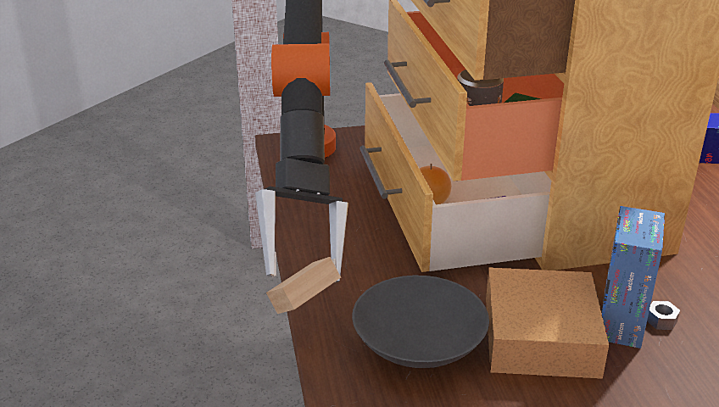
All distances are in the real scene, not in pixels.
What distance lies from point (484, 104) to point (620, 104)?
0.623ft

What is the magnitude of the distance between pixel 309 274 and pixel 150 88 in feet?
9.977

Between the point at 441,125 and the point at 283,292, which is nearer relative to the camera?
the point at 283,292

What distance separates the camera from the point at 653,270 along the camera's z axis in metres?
1.137

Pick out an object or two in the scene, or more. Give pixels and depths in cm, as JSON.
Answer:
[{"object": "nut", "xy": [663, 315], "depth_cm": 123.3}, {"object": "box", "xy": [632, 275], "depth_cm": 115.1}]

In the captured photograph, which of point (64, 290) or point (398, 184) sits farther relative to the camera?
point (64, 290)

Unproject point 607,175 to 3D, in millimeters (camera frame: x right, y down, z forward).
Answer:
(360, -41, 1285)

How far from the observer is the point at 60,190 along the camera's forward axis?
3256 mm

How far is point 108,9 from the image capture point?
12.395 ft

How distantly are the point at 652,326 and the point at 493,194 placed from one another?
380 mm

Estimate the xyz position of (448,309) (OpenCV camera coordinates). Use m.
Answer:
(0.126, 0.150, 1.250)

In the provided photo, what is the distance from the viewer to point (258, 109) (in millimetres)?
2671

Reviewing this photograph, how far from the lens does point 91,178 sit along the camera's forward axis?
333.0cm

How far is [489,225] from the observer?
4.314ft

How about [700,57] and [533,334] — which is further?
[700,57]

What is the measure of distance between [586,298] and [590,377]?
0.358 feet

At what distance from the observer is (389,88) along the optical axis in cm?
401.8

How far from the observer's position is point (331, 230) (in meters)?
1.246
